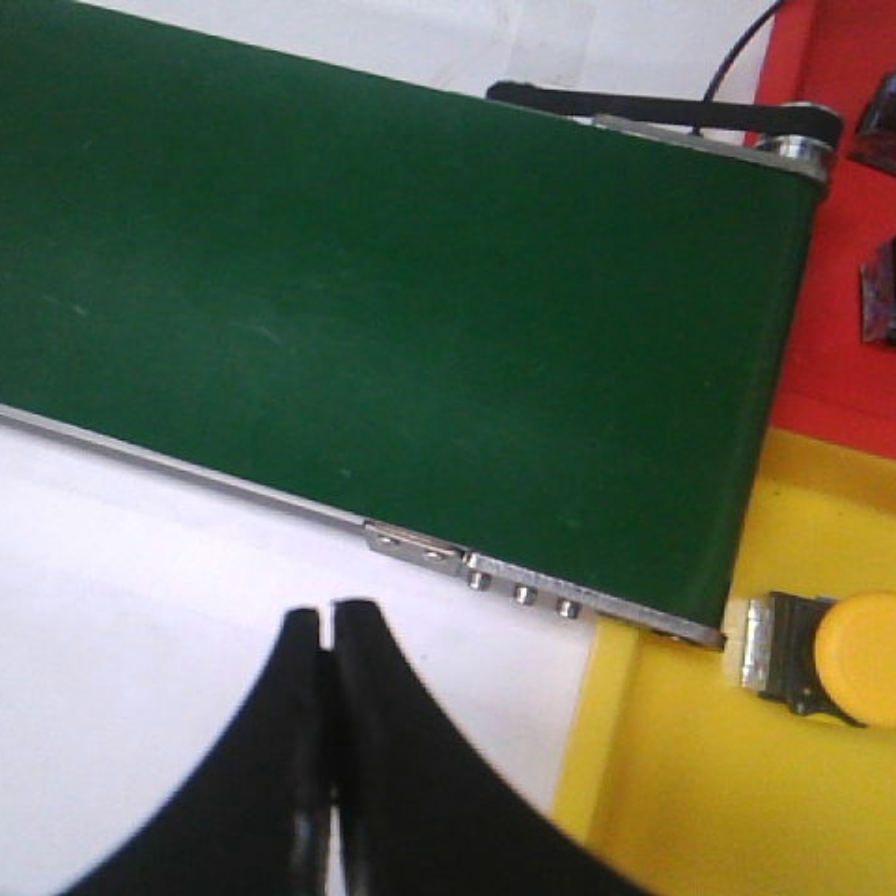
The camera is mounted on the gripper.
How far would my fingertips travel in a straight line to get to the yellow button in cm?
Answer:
The fingertips are 20.4cm from the yellow button.
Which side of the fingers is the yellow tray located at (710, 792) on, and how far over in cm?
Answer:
It comes to 13.1cm to the right.
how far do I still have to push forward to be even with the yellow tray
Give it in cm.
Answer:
15.5cm in the pointing direction.
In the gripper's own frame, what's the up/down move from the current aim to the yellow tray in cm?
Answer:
Offset is 16.0cm down.
